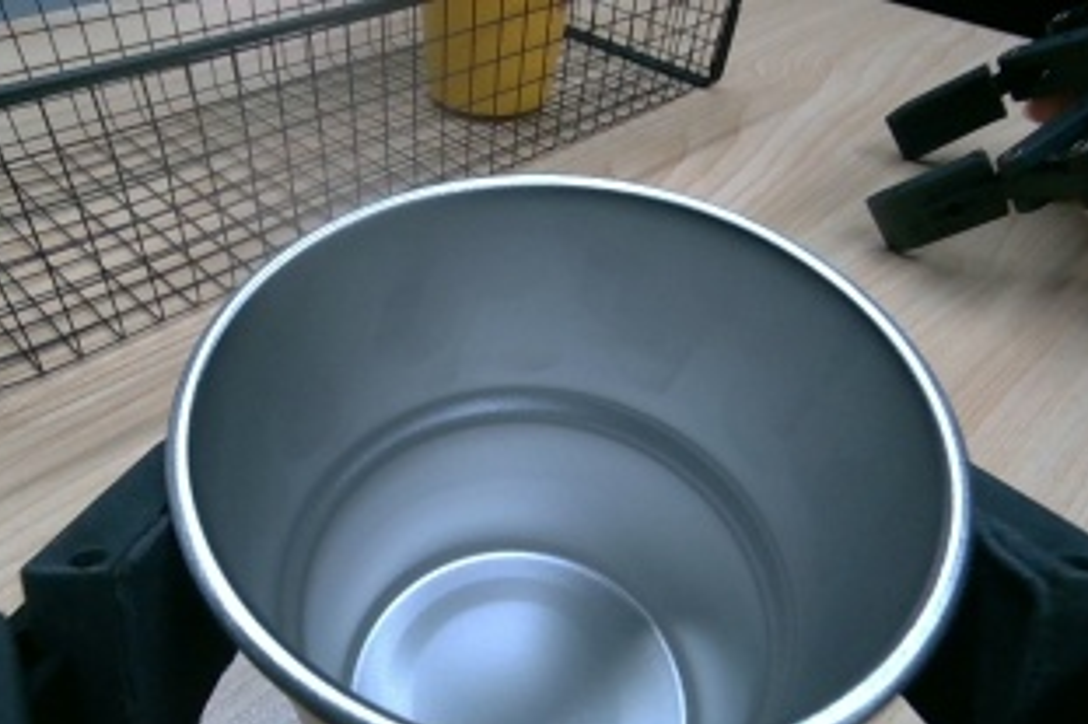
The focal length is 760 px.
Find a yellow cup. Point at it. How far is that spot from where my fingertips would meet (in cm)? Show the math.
Where the fingertips would meet: at (526, 470), depth ~ 11.4 cm
Yellow cup: at (495, 40), depth ~ 32.2 cm
Forward = object depth - fingertip depth = 32.2 - 11.4 = 20.8 cm
Right of the fingertips ~ 0.4 cm
Down from the fingertips ~ -16.9 cm
Total distance = sqrt(forward**2 + right**2 + down**2) = sqrt(20.8**2 + 0.4**2 + (-16.9)**2) = 26.8 cm
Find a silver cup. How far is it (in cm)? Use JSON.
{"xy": [568, 466], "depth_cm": 12.4}
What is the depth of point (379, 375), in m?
0.097
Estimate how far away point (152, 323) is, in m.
0.240
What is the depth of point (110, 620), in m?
0.063
